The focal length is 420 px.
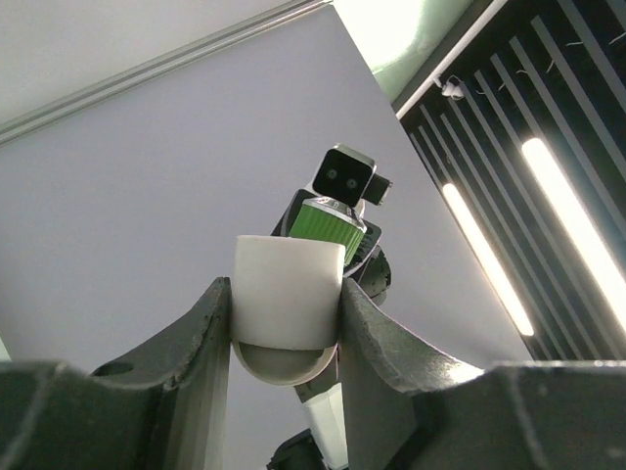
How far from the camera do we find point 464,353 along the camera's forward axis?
95.2cm

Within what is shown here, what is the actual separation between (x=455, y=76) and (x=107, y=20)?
2.100 meters

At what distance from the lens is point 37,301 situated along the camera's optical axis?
822 millimetres

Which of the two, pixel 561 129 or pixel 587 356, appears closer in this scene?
pixel 561 129

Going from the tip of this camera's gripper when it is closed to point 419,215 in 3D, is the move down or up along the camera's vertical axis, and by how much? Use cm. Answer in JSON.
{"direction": "up", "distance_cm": 6.2}

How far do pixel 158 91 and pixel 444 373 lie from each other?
0.985 meters

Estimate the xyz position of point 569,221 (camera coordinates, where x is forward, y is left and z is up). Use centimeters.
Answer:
(212.5, -127.4, 6.6)

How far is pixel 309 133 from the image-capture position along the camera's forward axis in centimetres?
96.6

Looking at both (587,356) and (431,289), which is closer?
(431,289)

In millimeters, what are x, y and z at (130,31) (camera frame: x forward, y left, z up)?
(787, 349, 389)

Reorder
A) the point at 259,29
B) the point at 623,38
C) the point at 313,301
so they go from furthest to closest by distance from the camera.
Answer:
the point at 623,38, the point at 259,29, the point at 313,301

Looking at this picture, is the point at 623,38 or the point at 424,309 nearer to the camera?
the point at 424,309

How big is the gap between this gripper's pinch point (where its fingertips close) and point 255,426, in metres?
0.814

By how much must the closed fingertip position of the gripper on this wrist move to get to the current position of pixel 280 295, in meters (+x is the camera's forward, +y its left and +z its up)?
(-0.034, 0.001, 0.002)

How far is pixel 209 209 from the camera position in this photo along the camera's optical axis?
906 mm

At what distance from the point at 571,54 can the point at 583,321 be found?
1462 mm

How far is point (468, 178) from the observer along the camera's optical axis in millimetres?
2768

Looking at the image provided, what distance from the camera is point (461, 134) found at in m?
2.626

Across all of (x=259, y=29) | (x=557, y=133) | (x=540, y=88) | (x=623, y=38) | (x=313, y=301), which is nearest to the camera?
(x=313, y=301)

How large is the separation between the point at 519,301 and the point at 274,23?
258.5 cm

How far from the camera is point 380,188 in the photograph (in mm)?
357

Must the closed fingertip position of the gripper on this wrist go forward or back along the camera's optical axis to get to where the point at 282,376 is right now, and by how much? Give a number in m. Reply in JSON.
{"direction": "back", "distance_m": 0.029}

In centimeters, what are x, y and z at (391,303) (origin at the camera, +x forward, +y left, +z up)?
(93.4, -17.3, -15.0)

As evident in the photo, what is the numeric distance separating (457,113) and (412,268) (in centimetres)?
184.8

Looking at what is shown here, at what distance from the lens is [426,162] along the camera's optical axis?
3.087m

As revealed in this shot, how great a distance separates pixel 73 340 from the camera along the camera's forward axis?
82.4 cm

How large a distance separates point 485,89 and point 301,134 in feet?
5.397
